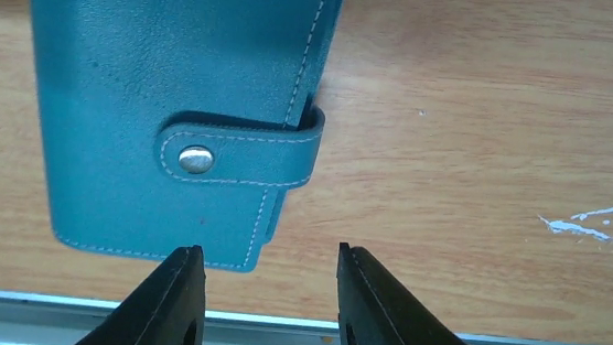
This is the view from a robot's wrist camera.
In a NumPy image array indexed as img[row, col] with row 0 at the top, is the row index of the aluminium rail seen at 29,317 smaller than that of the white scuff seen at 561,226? no
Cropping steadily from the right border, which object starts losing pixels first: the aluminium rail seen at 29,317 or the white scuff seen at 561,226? the white scuff
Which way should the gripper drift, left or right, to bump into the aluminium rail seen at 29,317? left
